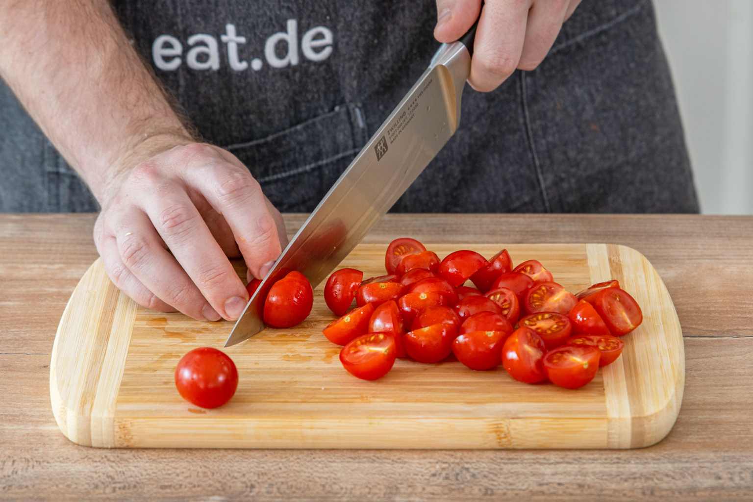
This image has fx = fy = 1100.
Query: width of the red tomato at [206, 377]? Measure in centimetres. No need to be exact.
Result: 3
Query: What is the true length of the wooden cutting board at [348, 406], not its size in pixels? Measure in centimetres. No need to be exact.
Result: 31
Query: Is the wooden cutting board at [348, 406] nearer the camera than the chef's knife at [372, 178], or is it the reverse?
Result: wooden cutting board
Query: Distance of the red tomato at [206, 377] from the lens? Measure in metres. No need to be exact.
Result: 0.53
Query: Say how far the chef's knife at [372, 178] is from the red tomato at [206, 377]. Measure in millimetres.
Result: 166
